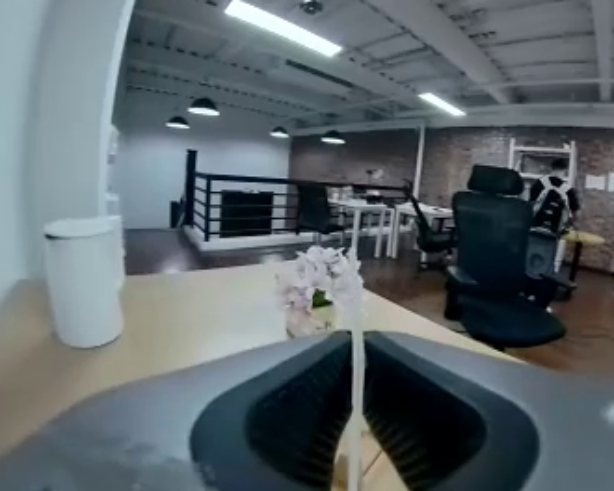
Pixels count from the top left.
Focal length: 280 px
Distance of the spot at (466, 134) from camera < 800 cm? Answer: Yep
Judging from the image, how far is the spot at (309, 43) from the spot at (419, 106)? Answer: 276 cm
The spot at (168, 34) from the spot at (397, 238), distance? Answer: 408 cm
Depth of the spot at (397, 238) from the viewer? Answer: 346 cm
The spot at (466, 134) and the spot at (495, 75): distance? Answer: 117 cm
